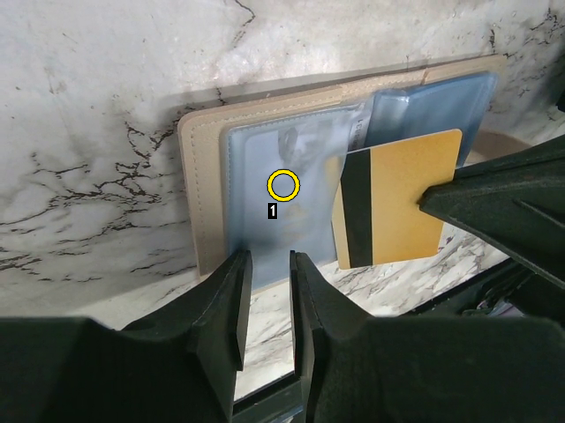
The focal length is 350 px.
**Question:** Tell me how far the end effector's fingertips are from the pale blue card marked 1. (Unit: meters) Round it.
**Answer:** about 0.03 m

